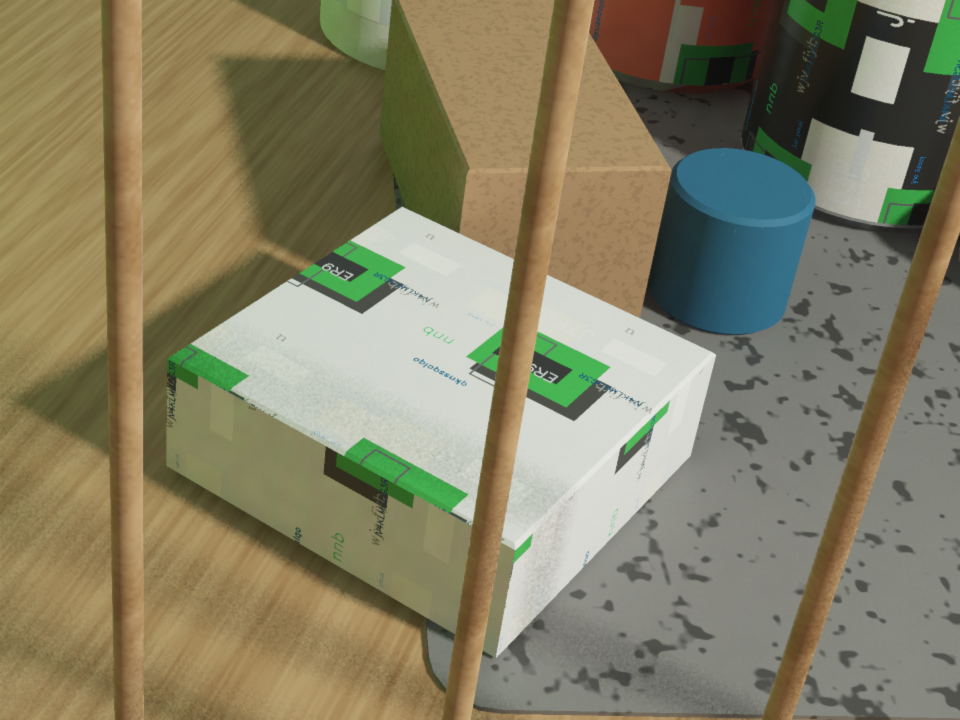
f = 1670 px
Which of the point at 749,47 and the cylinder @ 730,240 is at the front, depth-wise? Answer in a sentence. Of the point at 749,47 and the cylinder @ 730,240, the lower depth value goes to the cylinder @ 730,240.
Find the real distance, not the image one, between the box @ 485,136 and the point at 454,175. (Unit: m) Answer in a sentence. The 3D distance between the box @ 485,136 and the point at 454,175 comes to 0.012 m.
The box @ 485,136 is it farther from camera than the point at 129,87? yes
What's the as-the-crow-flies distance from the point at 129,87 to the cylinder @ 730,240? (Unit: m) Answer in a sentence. The point at 129,87 and the cylinder @ 730,240 sit about 0.243 m from each other.
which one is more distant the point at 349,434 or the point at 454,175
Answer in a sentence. Given the point at 349,434 and the point at 454,175, the farther one from the lens is the point at 454,175.
